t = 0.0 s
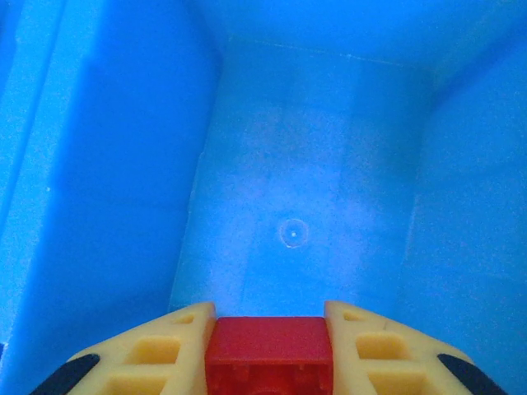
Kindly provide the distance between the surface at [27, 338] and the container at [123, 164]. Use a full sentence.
The distance separating the surface at [27, 338] and the container at [123, 164] is roughly 59 millimeters.
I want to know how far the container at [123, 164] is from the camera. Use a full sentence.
The z-distance from the camera to the container at [123, 164] is 115 millimeters.
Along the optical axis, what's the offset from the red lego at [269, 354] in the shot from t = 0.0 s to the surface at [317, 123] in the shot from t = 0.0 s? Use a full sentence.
Relative to the red lego at [269, 354] in the shot from t = 0.0 s, the surface at [317, 123] in the shot from t = 0.0 s is further back by 119 millimeters.
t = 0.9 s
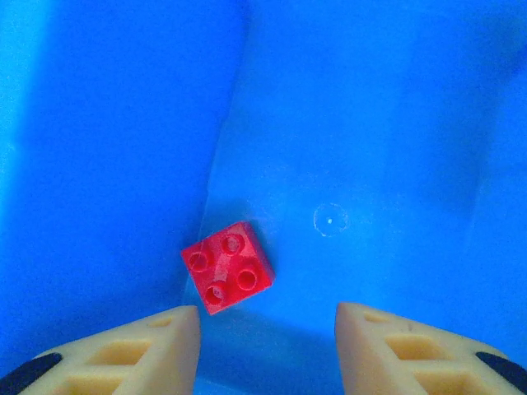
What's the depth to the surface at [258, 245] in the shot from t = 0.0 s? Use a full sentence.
Measured from the camera, the surface at [258, 245] in the shot from t = 0.0 s is 185 millimeters away.
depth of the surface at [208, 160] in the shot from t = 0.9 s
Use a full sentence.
Looking through the camera, the surface at [208, 160] in the shot from t = 0.9 s is about 157 millimeters away.
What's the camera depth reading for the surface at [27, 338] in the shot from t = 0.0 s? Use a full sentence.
The photo places the surface at [27, 338] in the shot from t = 0.0 s at a depth of 84 millimeters.
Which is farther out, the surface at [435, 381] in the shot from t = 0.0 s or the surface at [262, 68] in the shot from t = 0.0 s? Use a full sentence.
Between the surface at [435, 381] in the shot from t = 0.0 s and the surface at [262, 68] in the shot from t = 0.0 s, the more distant from the lens is the surface at [262, 68] in the shot from t = 0.0 s.
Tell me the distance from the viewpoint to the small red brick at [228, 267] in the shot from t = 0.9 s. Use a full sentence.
The small red brick at [228, 267] in the shot from t = 0.9 s sits 143 millimeters from the camera.
